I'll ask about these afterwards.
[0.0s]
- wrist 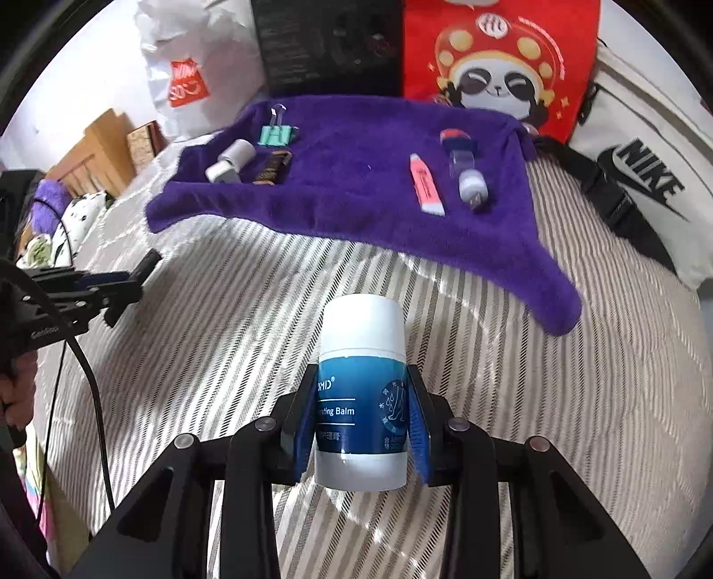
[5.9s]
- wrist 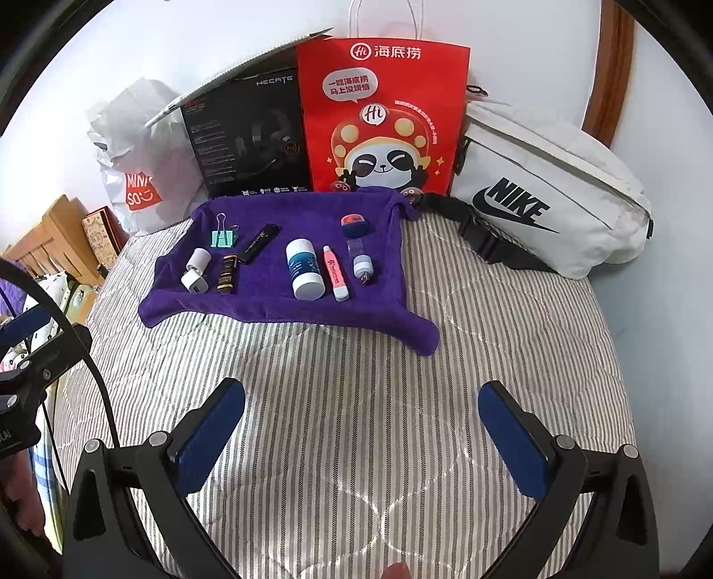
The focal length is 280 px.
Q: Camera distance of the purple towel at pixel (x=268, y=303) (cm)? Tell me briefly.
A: The depth is 28.5 cm.
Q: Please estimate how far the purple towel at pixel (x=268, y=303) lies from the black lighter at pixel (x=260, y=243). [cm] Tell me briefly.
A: That's roughly 13.0 cm.
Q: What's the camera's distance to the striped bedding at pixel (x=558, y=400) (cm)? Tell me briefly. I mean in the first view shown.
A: It's roughly 12.7 cm from the lens.
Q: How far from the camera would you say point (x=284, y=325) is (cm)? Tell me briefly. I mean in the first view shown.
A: 16.6 cm.
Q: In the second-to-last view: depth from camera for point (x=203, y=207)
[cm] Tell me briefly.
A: Roughly 21.7 cm.
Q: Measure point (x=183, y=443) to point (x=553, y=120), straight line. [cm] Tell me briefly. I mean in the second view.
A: approx 46.1 cm
